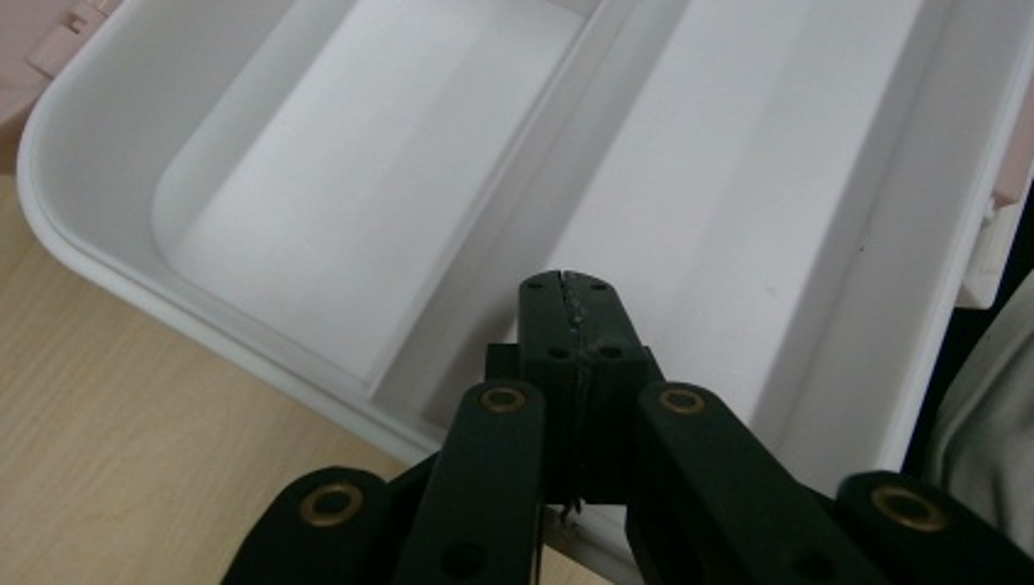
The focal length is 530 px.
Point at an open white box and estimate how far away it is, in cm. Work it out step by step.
Position in the image: (74, 225)
Endpoints: (47, 244), (971, 244)
Size in pixels = 971 - 47 = 924 px
Real size: about 15.8 cm
Depth = focal length * real size / size in pixels = 530 * 15.8 / 924 = 9.1 cm
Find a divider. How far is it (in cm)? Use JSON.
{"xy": [537, 184], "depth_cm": 12.3}
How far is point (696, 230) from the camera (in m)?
0.121
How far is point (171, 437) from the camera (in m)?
0.208
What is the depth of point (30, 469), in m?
0.203
